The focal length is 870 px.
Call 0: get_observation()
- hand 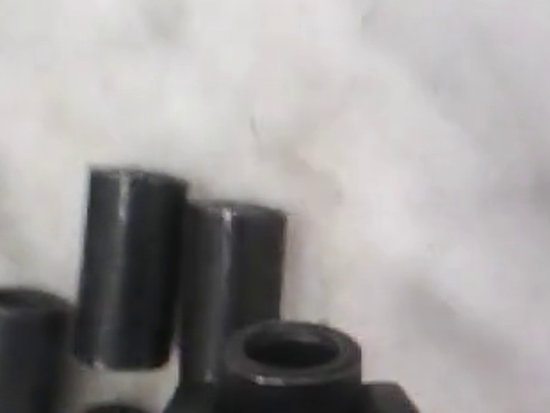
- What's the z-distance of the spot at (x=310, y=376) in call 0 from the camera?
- 10.1 centimeters.
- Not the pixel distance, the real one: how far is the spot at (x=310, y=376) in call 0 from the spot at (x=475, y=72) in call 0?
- 8.1 centimeters.
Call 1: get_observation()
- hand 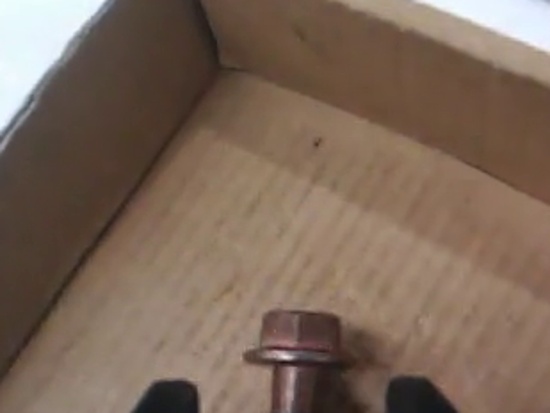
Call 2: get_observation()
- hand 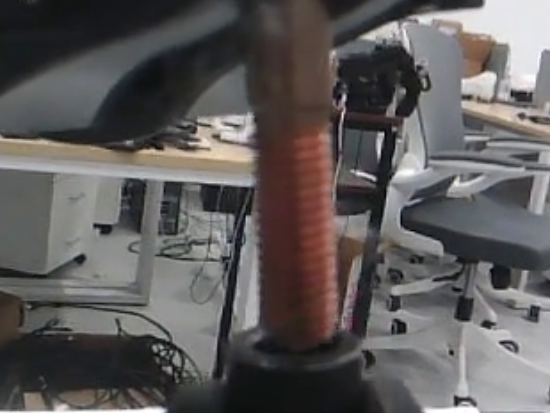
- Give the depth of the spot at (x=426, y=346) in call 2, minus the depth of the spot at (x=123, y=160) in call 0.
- 267.4 centimeters.
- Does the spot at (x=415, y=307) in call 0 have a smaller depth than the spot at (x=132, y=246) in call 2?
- Yes.
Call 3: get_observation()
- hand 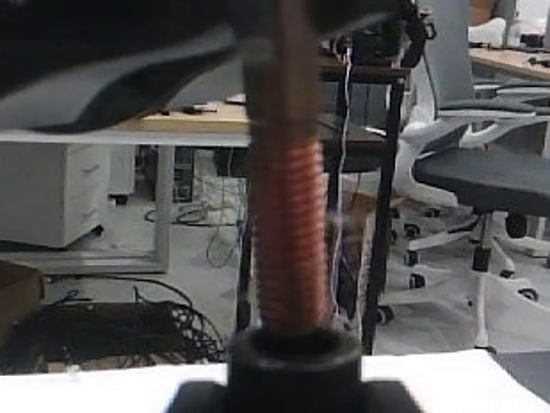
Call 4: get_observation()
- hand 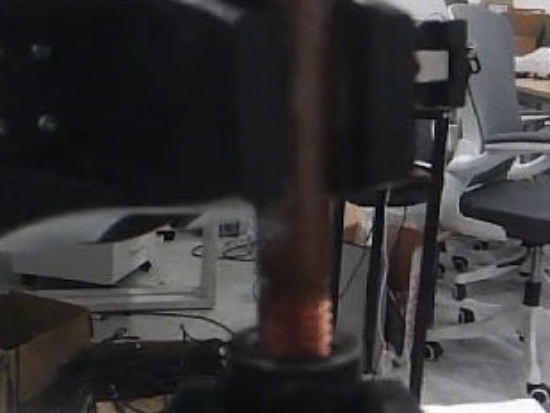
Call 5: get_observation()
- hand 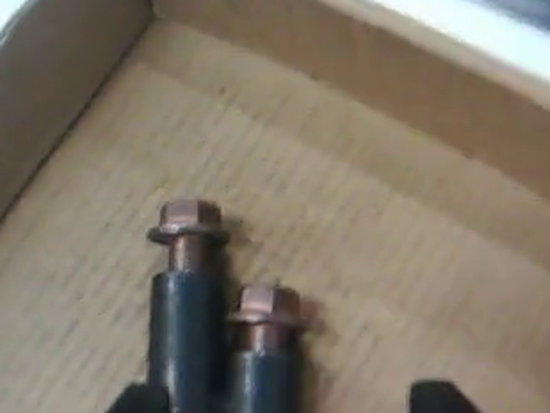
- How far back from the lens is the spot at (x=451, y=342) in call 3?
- 260.0 centimeters.
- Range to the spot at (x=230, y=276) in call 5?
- 22.5 centimeters.
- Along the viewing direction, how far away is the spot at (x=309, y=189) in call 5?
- 22.9 centimeters.
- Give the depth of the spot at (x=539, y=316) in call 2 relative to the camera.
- 345.6 centimeters.
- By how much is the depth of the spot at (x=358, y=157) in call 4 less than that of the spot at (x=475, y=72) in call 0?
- 5.9 centimeters.
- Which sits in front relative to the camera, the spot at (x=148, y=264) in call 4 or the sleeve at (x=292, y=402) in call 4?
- The sleeve at (x=292, y=402) in call 4.
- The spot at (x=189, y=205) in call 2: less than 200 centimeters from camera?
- No.
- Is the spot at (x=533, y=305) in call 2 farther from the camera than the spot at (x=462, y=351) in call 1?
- Yes.
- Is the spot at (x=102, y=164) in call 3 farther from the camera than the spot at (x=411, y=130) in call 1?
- Yes.
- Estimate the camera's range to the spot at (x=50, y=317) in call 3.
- 203.3 centimeters.
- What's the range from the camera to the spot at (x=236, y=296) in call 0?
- 15.5 centimeters.
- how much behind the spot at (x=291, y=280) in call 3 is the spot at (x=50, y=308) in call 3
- 198.5 centimeters.
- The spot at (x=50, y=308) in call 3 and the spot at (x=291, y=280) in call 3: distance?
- 207.0 centimeters.
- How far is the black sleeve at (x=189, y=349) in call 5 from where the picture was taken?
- 20.6 centimeters.
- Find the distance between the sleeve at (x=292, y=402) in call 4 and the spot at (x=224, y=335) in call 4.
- 261.2 centimeters.
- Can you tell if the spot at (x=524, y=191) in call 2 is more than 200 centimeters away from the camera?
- Yes.
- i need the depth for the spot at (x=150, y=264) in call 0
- 15.7 centimeters.
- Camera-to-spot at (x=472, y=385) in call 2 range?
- 266.4 centimeters.
